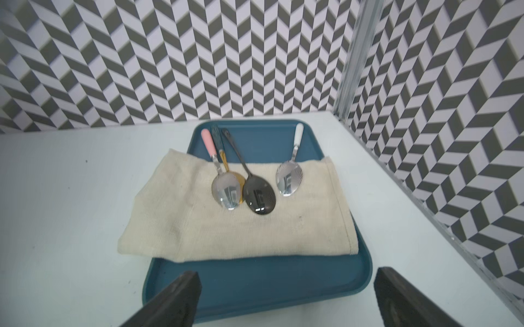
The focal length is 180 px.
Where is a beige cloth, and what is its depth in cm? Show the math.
Location: (241, 226)
Opposite edges: (133, 204), (351, 214)
Apparent size = √((351 − 133)² + (214 − 204)²) = 218 px
Real size ≈ 25.5 cm
Distance = focal length × real size ÷ apparent size = 180 × 25.5 ÷ 218 = 21.1 cm
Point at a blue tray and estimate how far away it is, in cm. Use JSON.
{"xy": [255, 283], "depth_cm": 17.7}
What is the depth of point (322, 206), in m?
0.234
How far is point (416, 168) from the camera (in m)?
0.326
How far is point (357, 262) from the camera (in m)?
0.204
